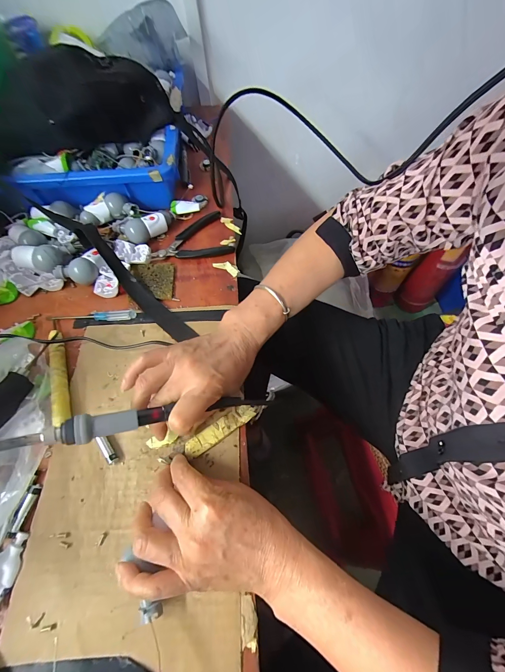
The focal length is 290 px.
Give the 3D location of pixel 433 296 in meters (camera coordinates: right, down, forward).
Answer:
(0.738, -0.161, 1.170)

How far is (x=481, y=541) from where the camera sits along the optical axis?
0.886ft

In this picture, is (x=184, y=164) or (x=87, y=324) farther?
(x=184, y=164)

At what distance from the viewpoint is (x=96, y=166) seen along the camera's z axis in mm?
452

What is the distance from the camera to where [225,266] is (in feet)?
1.33

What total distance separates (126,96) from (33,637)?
1.956 ft

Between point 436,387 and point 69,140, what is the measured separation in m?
0.60

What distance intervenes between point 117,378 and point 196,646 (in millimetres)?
247

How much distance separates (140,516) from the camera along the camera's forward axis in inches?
9.32

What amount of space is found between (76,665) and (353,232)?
1.497 feet

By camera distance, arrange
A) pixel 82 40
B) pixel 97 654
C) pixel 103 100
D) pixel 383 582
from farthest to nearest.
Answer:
1. pixel 82 40
2. pixel 103 100
3. pixel 383 582
4. pixel 97 654

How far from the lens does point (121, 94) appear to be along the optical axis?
1.295 feet

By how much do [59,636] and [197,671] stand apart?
0.368 feet

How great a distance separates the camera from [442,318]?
1.492ft

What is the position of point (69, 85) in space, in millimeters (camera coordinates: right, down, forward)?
(-231, -317, 364)

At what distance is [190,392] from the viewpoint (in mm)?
249

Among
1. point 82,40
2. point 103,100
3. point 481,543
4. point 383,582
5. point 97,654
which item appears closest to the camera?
point 97,654

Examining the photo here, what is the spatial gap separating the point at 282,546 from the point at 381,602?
0.08m

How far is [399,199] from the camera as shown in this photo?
10.62 inches

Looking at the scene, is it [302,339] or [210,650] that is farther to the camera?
[302,339]

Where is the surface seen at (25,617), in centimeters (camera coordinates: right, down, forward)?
(-18.4, 22.8, 23.3)

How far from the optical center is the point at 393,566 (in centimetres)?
34.8

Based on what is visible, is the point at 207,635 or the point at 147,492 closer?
the point at 207,635
